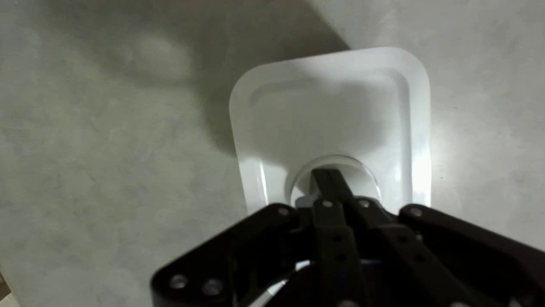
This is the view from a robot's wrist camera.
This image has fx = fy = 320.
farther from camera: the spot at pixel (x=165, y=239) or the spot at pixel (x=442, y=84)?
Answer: I'd go with the spot at pixel (x=165, y=239).
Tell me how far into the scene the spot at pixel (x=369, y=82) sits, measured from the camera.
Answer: I'd estimate 17.1 centimetres.
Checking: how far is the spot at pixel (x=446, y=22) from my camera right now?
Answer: Close to 29.2 centimetres.
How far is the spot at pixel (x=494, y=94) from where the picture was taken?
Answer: Depth: 30.9 centimetres.
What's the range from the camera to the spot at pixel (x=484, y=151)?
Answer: I'd estimate 32.9 centimetres.
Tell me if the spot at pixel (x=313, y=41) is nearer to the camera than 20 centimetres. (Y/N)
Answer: N.
